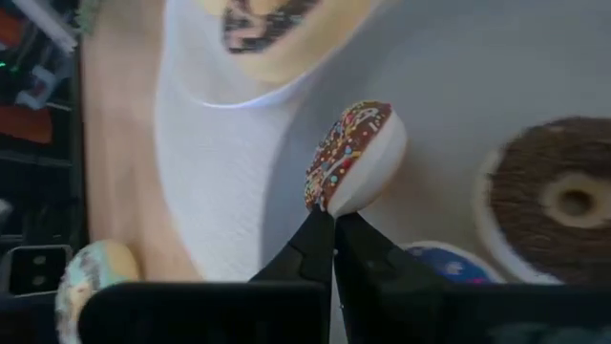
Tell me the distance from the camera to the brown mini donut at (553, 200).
0.084 metres
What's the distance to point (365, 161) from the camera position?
0.093 metres
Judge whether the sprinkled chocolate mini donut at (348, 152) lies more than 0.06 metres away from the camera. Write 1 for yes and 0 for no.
1
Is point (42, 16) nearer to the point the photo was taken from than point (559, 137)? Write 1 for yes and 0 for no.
0
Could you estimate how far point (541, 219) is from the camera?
0.084 metres
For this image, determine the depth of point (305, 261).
0.066 metres
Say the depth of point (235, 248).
0.177 metres
